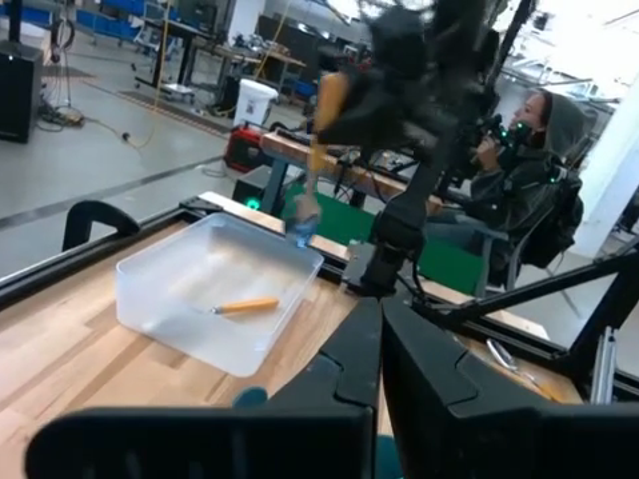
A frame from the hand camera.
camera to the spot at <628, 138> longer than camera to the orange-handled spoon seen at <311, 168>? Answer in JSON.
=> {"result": true}
